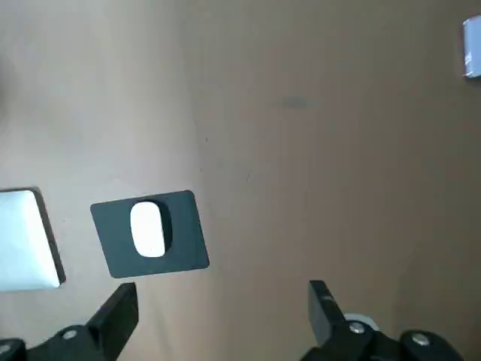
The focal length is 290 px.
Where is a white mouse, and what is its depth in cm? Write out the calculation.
Location: (146, 219)
Endpoints: (132, 231), (162, 227)
Size in the image = √((162 - 132)² + (231 - 227)²) = 30 px
Actual size ≈ 5.9 cm
Distance from the camera = focal length · actual size / size in the image = 290 · 5.9 / 30 = 57.0 cm
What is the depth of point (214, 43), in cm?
47.2
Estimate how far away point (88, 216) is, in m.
0.566
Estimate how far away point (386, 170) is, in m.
0.508
